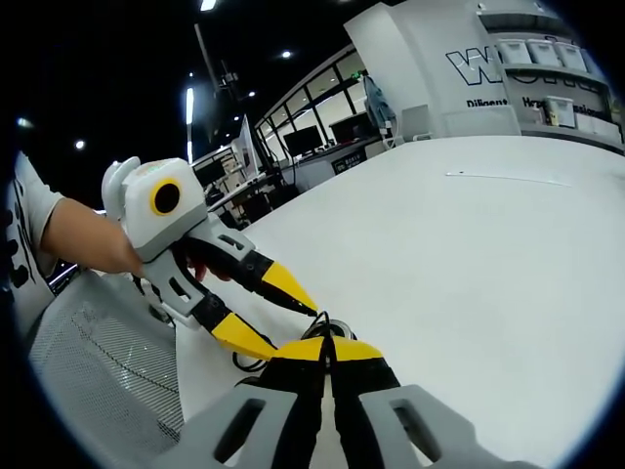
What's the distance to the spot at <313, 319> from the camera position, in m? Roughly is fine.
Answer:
Somewhere near 0.19 m.
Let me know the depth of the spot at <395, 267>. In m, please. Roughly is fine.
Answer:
About 0.21 m.
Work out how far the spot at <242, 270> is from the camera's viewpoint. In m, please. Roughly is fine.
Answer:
I'd estimate 0.15 m.
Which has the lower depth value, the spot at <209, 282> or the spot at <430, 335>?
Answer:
The spot at <430, 335> is the nearer one.
